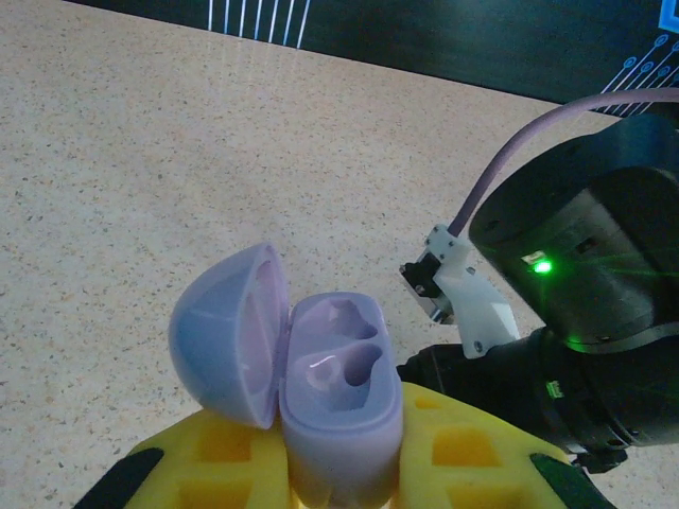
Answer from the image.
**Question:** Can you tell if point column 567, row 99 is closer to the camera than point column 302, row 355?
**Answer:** No.

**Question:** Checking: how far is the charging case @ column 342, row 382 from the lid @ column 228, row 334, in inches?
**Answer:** Approx. 1.0 in.

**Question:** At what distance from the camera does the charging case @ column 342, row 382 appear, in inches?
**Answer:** Approx. 2.9 in.

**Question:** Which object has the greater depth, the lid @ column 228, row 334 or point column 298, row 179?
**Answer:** Point column 298, row 179.

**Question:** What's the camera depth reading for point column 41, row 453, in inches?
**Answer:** Approx. 9.3 in.

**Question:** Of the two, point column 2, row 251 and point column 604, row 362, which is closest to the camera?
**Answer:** Point column 604, row 362.

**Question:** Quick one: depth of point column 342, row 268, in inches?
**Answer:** Approx. 14.4 in.

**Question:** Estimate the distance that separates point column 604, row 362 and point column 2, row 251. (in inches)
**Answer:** Approx. 14.6 in.

